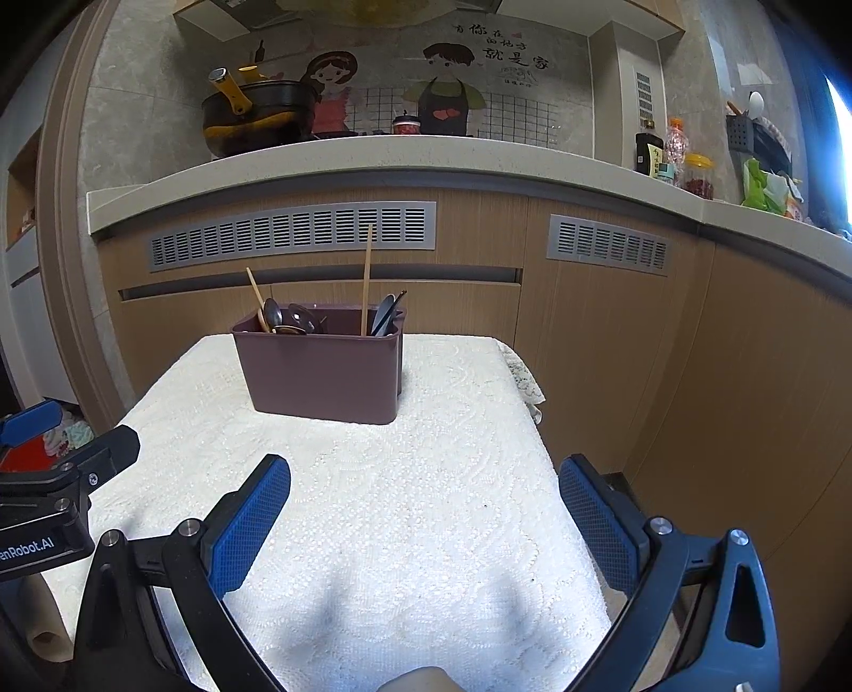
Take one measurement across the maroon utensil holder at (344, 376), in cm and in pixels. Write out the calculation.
Actual size ≈ 13.2 cm
Edge pixels: (312, 418), (319, 304)
Size in pixels = √((319 - 312)² + (418 - 304)²) = 114 px
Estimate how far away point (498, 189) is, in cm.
46.5
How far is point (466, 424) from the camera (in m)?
0.353
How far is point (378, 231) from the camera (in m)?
0.494
